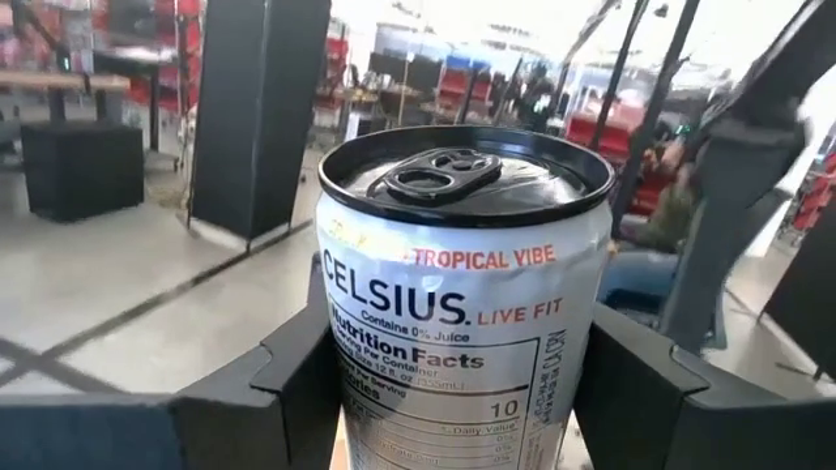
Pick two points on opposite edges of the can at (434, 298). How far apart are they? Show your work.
Physical size ≈ 4.5 cm
Edge pixels: (328, 298), (594, 298)
Size in pixels = 594 - 328 = 266 px
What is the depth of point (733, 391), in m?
0.059
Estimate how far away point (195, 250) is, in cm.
256.5
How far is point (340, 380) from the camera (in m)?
0.081
